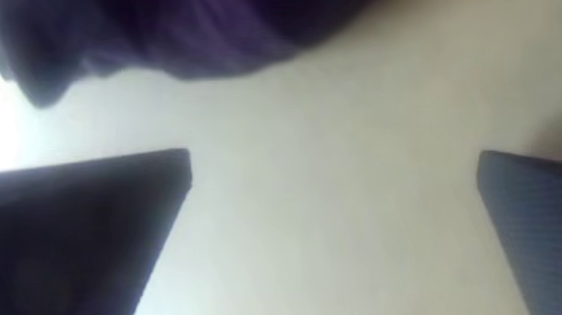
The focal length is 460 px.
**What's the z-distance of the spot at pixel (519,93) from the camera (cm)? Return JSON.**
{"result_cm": 12}

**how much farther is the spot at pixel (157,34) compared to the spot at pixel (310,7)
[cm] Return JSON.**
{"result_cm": 5}

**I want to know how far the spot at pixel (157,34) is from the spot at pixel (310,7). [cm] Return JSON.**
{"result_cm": 7}

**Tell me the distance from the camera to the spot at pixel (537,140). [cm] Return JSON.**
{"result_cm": 11}

